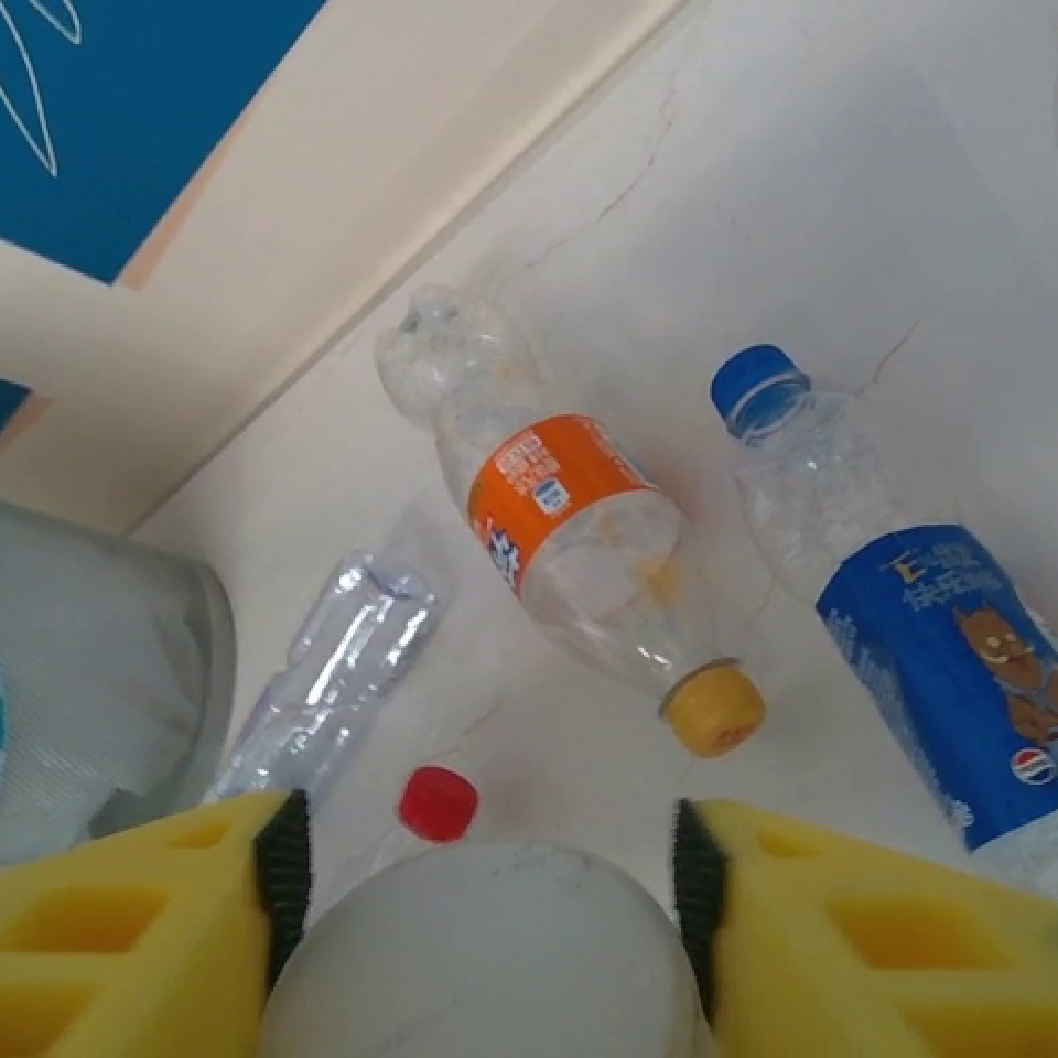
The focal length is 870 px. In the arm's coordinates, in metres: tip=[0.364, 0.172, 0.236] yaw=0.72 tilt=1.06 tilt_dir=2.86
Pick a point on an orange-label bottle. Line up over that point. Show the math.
Orange-label bottle: pixel (554, 468)
Where the gripper would land: (495, 838)
Gap right in the picture ≈ -0.118 m, after correcting for the viewing angle (in raw pixels, the point is right of the landing spot)
Gap up in the picture ≈ 0.132 m
Picture right, in the arm's axes = (cos(yaw), sin(yaw)) = (cos(0.72), sin(0.72)) = (0.752, 0.659)
Picture up, in the arm's axes = (-sin(yaw), cos(yaw)) = (-0.659, 0.752)
Move = gap right × picture right + gap up × picture up = -0.118 × (0.752, 0.659) + 0.132 × (-0.659, 0.752) = (-0.176, 0.022) m
Goal = tip + move = (0.364, 0.172) + (-0.176, 0.022) = (0.188, 0.194) m
Distance to move = √((-0.176)² + 0.022²) = 0.177 m
Lined up to begin with (within 0.02 m)? 0.177 ≥ 0.02, so no
